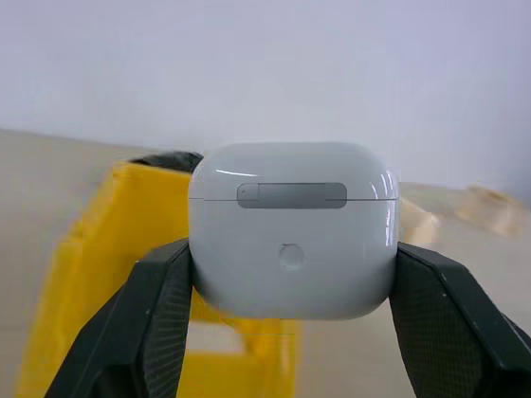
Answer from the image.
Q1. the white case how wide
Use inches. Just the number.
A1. 1.9

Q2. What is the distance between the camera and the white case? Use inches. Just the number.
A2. 3.5

